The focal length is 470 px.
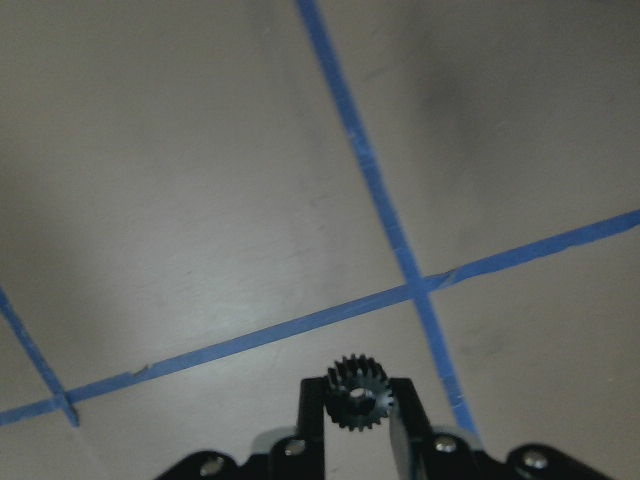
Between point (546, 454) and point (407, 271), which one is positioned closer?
point (546, 454)

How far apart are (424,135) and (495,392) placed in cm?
16.5

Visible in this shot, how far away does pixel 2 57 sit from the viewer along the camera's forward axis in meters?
0.244

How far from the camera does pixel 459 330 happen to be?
276 millimetres

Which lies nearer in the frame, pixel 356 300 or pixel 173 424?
pixel 356 300

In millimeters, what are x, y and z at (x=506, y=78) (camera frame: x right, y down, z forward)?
(92, -81, 232)

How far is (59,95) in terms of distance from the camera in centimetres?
24.9

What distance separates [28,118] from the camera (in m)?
0.254

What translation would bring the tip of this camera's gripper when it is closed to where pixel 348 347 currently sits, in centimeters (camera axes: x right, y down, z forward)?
(0.4, 0.8, 12.5)

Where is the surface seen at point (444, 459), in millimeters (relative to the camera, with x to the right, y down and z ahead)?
(28, 51, 107)

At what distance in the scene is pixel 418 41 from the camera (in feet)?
0.753

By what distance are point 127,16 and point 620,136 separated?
0.847 feet

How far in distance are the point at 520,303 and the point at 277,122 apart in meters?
0.171

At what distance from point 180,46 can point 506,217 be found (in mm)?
194

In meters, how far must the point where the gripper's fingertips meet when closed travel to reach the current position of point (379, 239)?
0.119

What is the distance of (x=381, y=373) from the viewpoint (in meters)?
0.147

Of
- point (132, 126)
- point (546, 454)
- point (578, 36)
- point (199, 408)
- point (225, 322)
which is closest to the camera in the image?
point (546, 454)

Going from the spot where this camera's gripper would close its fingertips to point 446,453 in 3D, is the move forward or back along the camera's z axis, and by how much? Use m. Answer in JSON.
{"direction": "back", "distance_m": 0.050}

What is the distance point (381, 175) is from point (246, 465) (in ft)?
0.580

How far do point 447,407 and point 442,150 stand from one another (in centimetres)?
16.1

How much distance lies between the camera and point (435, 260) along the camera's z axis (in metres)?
0.264

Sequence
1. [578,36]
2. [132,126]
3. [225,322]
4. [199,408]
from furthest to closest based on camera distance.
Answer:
[199,408], [225,322], [132,126], [578,36]

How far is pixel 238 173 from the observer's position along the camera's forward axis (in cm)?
25.6

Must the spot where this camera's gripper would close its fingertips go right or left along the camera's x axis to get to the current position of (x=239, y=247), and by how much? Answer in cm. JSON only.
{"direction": "left", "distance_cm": 6.0}

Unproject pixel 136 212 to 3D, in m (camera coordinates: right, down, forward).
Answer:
(-0.106, -0.016, 0.266)

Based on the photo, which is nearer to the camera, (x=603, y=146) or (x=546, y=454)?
(x=546, y=454)

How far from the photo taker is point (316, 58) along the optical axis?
9.25 inches
